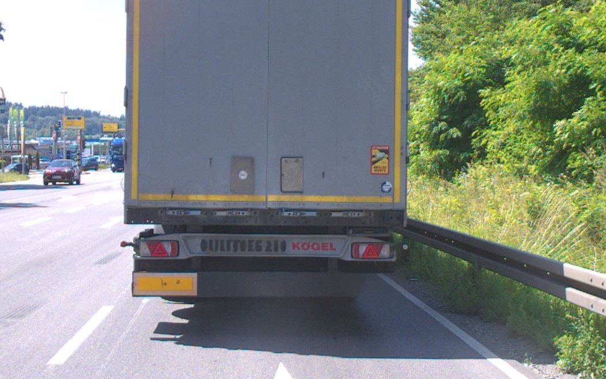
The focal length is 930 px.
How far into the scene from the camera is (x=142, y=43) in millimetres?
8215

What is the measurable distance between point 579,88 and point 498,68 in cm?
834

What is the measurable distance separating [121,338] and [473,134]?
76.1 feet

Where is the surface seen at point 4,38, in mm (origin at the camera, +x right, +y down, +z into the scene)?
(-18277, -8797, 56451)

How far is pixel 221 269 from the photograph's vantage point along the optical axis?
9.33 metres

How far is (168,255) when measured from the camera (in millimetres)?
8373

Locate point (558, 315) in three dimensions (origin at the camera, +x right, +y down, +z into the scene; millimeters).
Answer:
(2334, 1100, 8640)

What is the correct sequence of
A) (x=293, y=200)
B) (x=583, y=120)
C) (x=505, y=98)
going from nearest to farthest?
(x=293, y=200), (x=583, y=120), (x=505, y=98)

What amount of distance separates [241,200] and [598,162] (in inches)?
477

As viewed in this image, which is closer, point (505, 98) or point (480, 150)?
point (505, 98)

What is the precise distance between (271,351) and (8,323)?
2.84m

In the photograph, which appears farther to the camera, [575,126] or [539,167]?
[539,167]

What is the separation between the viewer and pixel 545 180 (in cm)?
2158

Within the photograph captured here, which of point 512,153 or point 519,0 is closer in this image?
point 512,153

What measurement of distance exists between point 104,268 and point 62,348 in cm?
592

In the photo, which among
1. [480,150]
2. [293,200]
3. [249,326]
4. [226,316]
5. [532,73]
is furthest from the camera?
[480,150]

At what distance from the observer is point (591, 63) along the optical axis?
1935 centimetres

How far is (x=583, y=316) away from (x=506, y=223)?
33.0 feet

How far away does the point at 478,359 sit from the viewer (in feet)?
25.4

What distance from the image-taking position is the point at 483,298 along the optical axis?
1032cm

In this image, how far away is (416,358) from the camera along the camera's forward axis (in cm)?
772

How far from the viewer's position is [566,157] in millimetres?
21542

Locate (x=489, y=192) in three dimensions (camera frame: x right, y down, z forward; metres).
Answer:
(4.41, 0.06, 22.33)
